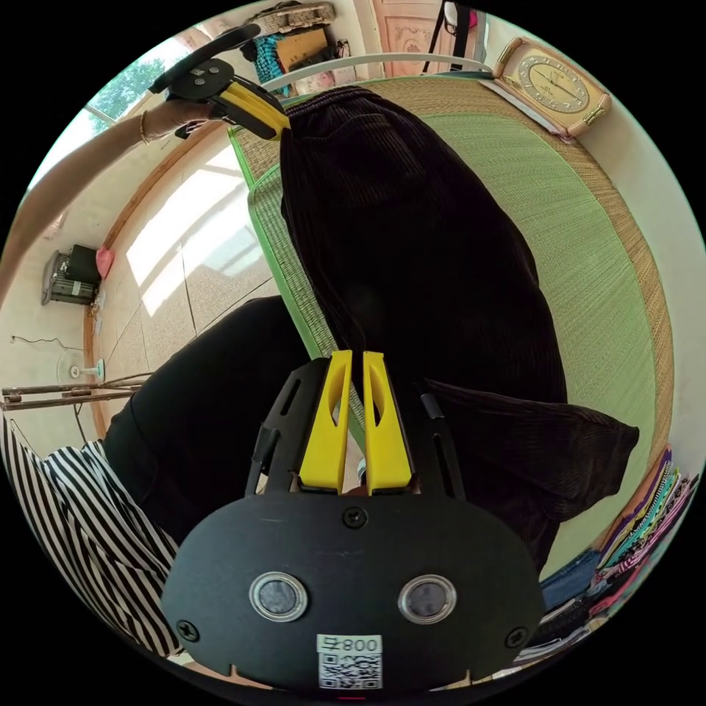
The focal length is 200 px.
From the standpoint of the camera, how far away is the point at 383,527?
0.139 feet

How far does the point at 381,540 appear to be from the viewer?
4.0cm

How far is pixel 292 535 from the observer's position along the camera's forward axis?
0.040 m

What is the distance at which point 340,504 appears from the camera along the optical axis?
47mm

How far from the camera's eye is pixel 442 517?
4.3 centimetres

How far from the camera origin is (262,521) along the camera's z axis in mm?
42

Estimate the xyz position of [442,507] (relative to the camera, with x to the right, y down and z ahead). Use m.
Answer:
(0.025, 0.041, 0.046)

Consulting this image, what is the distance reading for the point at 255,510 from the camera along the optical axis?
0.144 ft

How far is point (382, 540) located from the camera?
0.040 m

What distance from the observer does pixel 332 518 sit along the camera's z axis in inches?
1.74
